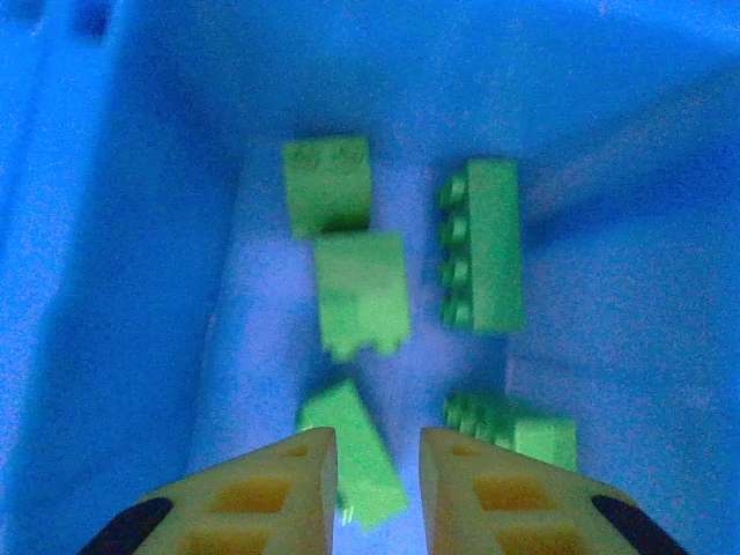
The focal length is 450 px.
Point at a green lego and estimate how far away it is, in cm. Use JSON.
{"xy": [481, 272], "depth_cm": 16.6}
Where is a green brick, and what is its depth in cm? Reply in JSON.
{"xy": [374, 496], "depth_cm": 15.4}
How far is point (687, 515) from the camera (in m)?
0.10
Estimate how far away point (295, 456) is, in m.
0.08
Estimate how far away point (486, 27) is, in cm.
10.2
